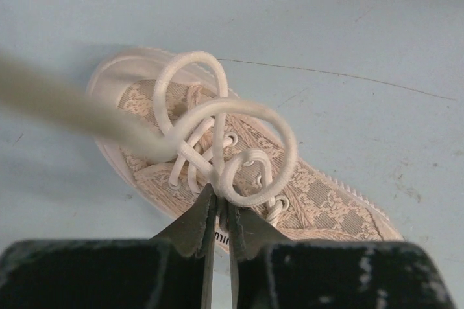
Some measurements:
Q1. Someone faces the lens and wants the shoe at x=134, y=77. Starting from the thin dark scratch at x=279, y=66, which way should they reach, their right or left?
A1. Right

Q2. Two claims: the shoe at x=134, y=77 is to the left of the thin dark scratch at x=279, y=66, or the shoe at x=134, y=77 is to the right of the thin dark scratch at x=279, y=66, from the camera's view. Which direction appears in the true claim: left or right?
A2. Left

